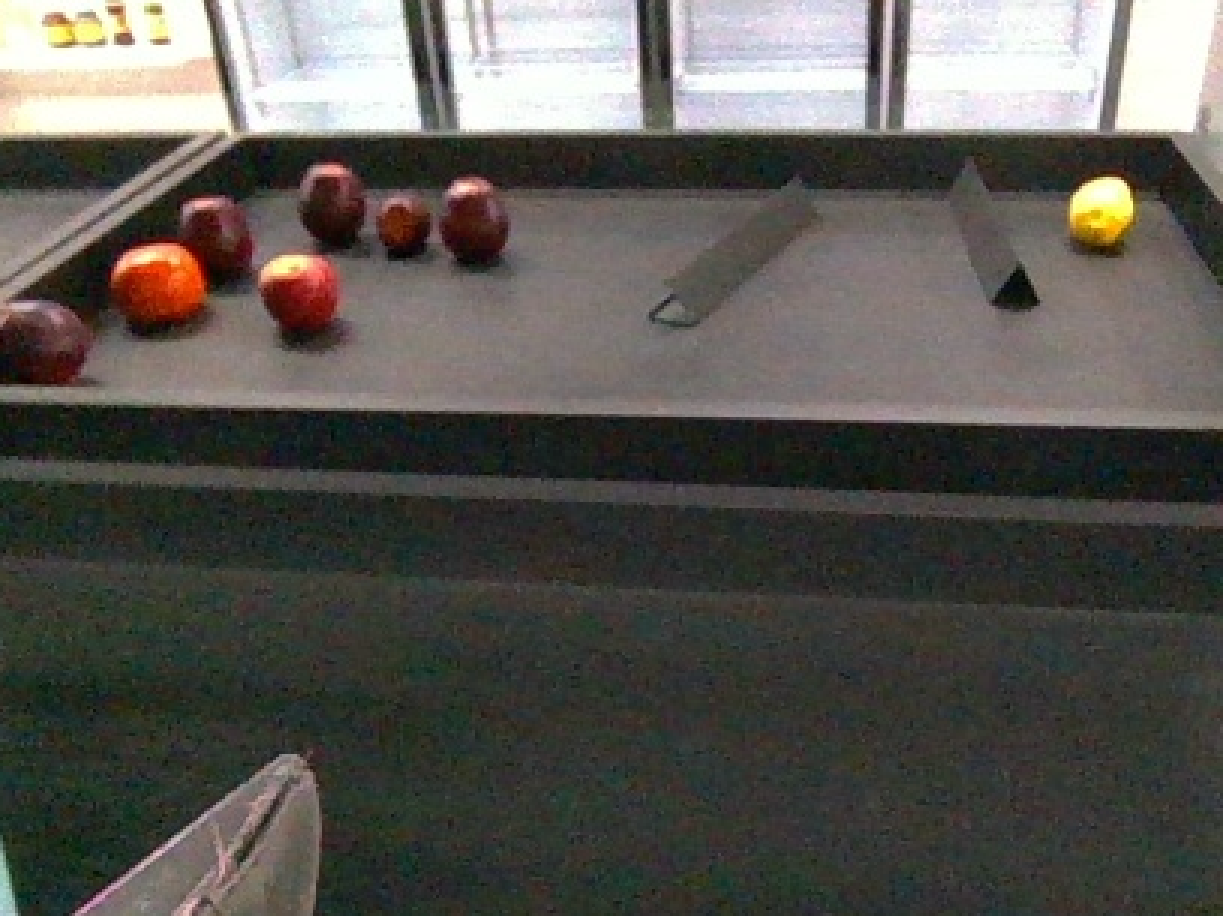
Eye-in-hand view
> Would turning the camera right reduce the error in centring the apple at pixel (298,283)?
A: yes B: no
B: no
> For the shortest reach from an image edge to the apple, should the arm enter from the left or right edge?
A: left B: right
A: left
> After spinning the image a full circle, would the dark shelf tray at pixel (812,857) lie left or right of centre?
A: right B: left
A: right
> On which side should I place a label so it sits over the dark shelf tray at pixel (812,857), left or right?
A: right B: left
A: right
